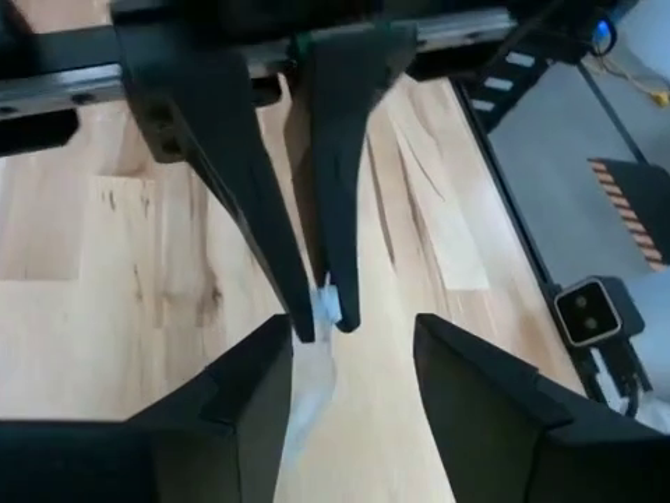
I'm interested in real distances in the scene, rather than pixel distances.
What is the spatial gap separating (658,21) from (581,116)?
3.795ft

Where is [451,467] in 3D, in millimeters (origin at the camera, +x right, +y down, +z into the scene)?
(21, 40, 84)

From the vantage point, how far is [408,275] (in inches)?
13.95

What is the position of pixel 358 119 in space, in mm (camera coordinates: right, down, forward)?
(6, -35, 121)

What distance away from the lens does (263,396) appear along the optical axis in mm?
71

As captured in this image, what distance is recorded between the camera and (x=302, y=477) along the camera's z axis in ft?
0.820

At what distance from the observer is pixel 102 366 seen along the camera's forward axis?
24.0 centimetres

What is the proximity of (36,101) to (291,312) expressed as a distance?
87 millimetres

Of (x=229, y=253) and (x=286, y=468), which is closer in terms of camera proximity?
(x=286, y=468)

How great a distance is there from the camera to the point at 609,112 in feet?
7.888

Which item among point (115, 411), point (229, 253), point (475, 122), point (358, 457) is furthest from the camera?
point (475, 122)

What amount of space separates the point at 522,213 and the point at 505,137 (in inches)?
64.67

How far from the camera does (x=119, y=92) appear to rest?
0.121 m

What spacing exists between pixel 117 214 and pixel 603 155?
233.6cm

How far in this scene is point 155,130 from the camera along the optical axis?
0.396 feet

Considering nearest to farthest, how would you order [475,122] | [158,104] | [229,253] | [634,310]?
[158,104] < [229,253] < [634,310] < [475,122]

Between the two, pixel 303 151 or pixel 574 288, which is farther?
pixel 574 288

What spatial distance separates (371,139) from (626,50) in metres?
3.271

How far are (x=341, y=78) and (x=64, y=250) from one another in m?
0.229

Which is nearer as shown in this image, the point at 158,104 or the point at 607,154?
the point at 158,104

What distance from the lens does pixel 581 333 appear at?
36.1 centimetres

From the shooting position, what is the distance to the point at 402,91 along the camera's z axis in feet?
1.584

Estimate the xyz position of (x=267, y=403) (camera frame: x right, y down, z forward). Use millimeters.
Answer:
(-11, 25, 74)
